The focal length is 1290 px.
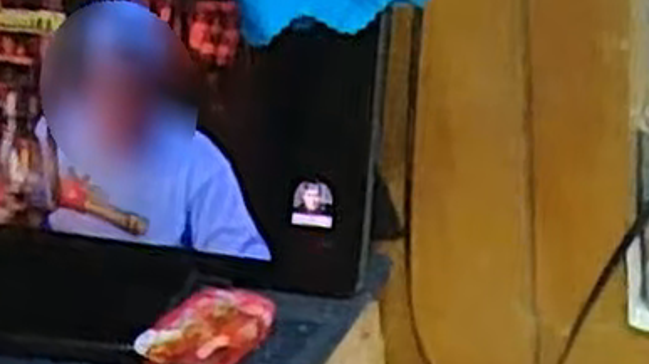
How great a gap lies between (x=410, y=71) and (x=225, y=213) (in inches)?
4.65

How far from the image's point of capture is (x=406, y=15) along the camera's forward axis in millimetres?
596

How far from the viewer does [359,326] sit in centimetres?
63.1

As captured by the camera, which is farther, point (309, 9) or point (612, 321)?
point (612, 321)

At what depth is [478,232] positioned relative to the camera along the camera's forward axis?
0.664m

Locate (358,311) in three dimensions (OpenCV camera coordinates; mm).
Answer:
(16, 62, 619)

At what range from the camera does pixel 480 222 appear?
662mm

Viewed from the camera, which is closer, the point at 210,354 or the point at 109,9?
the point at 210,354

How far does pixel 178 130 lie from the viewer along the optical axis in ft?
2.153

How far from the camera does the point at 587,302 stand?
65.5 cm

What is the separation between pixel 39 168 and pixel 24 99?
3.8cm

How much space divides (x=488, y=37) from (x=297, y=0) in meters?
0.156

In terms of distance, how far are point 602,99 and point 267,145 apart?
0.533 ft

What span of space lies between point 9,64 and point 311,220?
192mm

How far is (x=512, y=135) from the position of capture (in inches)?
25.14

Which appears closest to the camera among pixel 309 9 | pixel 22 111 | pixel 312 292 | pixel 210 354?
pixel 309 9

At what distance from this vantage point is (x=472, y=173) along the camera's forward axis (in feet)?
2.143

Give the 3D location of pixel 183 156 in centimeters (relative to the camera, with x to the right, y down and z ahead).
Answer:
(-7.1, -1.3, 65.4)

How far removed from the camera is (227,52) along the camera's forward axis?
64.3 centimetres

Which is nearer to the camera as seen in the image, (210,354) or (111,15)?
(210,354)

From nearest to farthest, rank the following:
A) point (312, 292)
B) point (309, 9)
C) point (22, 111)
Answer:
point (309, 9) < point (312, 292) < point (22, 111)

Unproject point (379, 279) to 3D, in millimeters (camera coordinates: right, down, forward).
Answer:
(27, 48, 636)

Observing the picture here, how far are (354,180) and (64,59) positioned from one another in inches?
6.85
